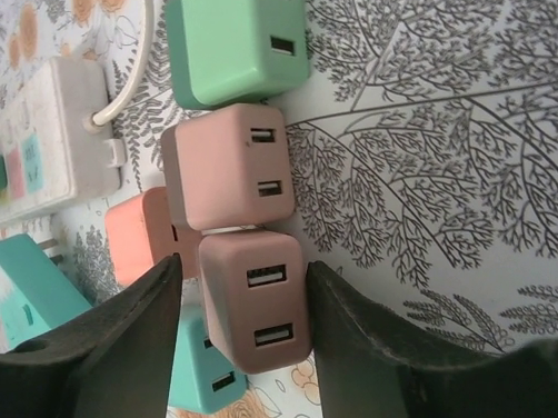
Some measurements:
Prompt: If you stood in front of the camera looking at it, would the white power strip be on your right?
Response: yes

Prompt: After a 90-degree clockwise rotation of the image, is the teal plug at x=236, y=25 positioned below or above the white power strip?
Response: below

Prompt: If the image is covered over from the top downward, is the white power strip hidden before the pink square plug at x=252, y=276?
Response: yes

